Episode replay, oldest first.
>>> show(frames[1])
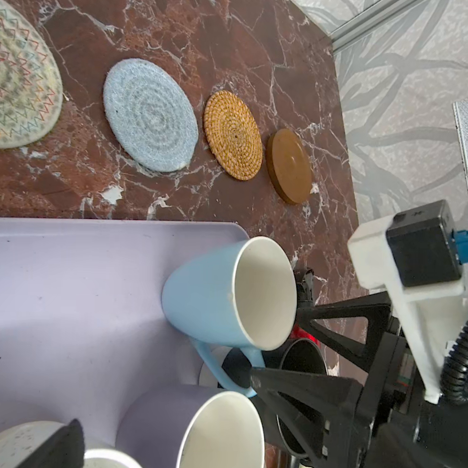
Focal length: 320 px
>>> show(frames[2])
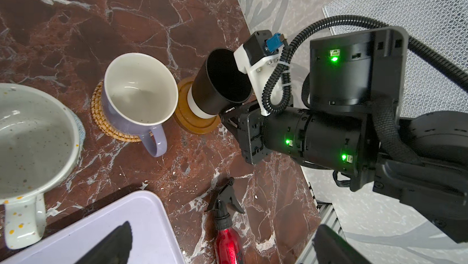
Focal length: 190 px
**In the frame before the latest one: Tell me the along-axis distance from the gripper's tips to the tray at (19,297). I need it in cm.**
12.7

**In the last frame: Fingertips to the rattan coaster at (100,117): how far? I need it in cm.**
26.2

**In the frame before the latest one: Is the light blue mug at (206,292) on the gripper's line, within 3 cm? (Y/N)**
N

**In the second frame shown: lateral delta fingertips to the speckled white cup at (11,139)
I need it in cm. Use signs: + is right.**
-23.8

